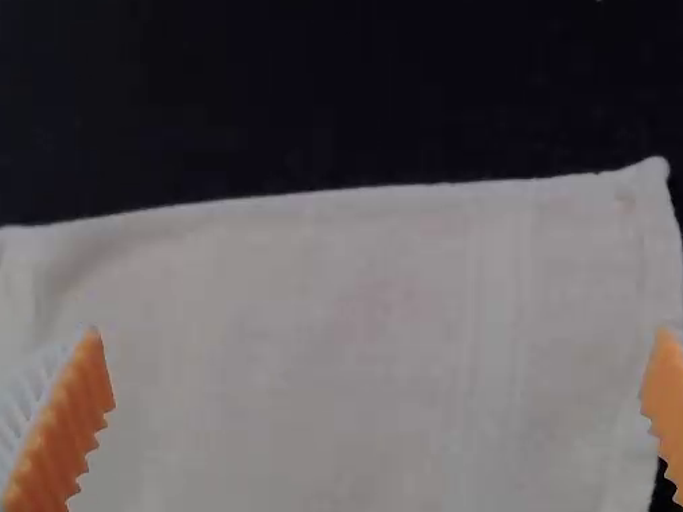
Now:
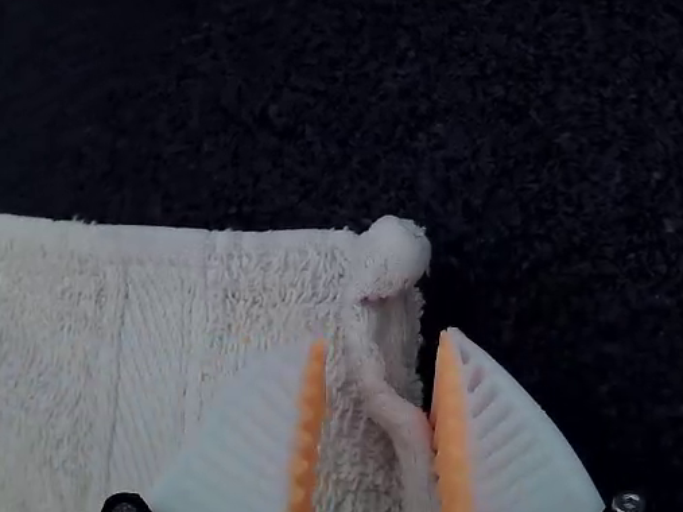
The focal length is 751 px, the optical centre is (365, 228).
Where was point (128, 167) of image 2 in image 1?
[464, 157]
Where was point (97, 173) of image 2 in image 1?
[443, 161]
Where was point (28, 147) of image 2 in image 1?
[386, 151]
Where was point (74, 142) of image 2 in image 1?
[422, 146]
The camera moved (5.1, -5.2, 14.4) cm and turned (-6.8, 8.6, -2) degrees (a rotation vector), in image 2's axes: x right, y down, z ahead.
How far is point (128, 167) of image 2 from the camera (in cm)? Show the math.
Same point in image 1: (464, 157)
Lens distortion: too large to triangulate
Depth ≈ 16.3 cm
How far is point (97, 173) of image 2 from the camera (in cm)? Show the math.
Same point in image 1: (443, 161)
Lens distortion: too large to triangulate
Depth ≈ 16.6 cm
